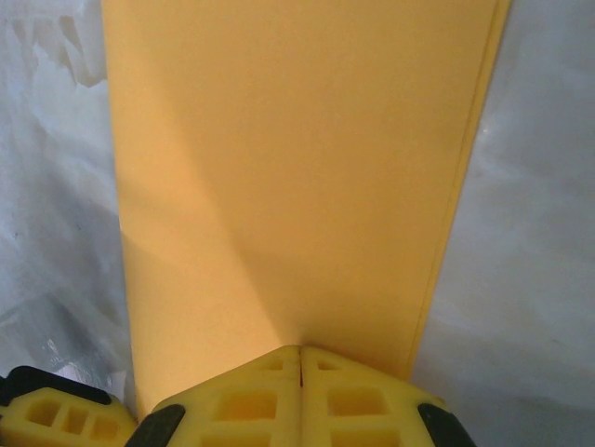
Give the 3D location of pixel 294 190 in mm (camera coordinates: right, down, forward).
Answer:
(-1, -8, 83)

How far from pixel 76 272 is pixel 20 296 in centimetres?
8.0

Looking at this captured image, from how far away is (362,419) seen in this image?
0.196ft

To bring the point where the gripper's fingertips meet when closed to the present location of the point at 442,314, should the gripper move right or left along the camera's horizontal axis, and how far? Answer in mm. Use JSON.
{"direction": "right", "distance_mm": 27}

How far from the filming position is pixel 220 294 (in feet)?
0.35

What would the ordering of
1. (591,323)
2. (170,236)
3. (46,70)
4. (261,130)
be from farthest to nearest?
(46,70) > (170,236) > (261,130) > (591,323)

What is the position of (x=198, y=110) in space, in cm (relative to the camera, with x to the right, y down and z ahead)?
(-2.6, -3.0, 9.4)

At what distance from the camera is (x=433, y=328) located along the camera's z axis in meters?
0.07

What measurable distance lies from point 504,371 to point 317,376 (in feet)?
0.11

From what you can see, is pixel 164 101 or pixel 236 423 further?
pixel 164 101

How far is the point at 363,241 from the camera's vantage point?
0.250 feet

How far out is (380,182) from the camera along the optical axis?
0.233ft

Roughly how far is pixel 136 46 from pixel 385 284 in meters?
0.09

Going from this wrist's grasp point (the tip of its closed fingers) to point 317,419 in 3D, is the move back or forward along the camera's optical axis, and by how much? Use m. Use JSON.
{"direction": "back", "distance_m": 0.034}

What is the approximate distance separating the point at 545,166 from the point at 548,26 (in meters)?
0.02

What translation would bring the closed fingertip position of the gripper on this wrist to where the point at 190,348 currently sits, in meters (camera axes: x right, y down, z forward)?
(-0.036, 0.005, 0.027)

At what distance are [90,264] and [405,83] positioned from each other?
0.14m

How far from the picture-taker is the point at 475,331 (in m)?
0.07

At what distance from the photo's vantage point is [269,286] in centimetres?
9.4

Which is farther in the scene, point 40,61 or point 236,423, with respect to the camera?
point 40,61

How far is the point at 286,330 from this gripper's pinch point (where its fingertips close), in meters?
0.01

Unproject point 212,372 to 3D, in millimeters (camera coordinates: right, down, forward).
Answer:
(-27, 46, 117)

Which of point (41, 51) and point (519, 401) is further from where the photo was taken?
point (41, 51)

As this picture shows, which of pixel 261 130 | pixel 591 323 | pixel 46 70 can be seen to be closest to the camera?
pixel 591 323

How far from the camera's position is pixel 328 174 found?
0.08 meters

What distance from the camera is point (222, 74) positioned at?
0.09 m

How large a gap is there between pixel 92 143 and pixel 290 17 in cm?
8.9
